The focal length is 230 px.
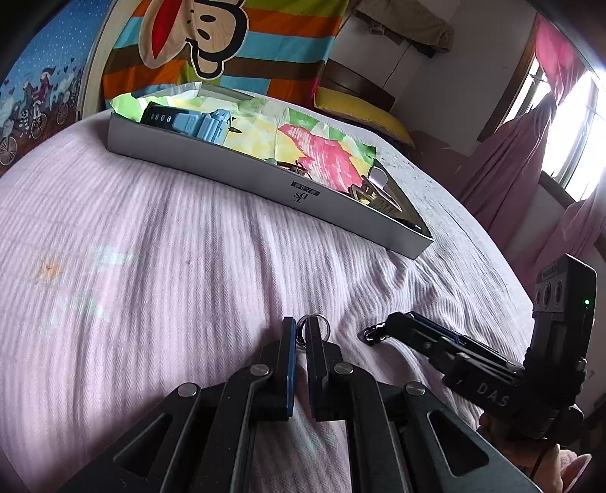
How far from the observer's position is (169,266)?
0.10 metres

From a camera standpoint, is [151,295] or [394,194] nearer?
[151,295]

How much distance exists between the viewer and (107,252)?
88 mm

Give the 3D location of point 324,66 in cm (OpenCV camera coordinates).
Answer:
(14.8, -118.9, 102.3)

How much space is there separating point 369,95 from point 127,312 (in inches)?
75.87

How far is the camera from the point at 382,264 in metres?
0.20

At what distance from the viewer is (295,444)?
7.4cm

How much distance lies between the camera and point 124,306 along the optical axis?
3.13 inches

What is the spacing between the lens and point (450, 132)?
1031 millimetres

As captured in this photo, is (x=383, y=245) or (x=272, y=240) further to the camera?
(x=383, y=245)

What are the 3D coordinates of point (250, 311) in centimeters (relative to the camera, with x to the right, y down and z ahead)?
(-2.5, 2.4, 11.5)

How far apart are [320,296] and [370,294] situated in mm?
49

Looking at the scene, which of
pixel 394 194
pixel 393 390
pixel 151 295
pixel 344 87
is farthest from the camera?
pixel 344 87

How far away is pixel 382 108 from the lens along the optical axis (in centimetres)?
145.2

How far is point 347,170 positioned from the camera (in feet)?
1.10

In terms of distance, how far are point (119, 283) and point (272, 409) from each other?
0.281ft

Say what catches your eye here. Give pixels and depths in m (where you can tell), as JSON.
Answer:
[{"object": "small metal key ring", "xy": [300, 331]}, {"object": "blue watch", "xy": [197, 123], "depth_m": 0.134}]

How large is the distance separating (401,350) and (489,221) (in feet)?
3.45
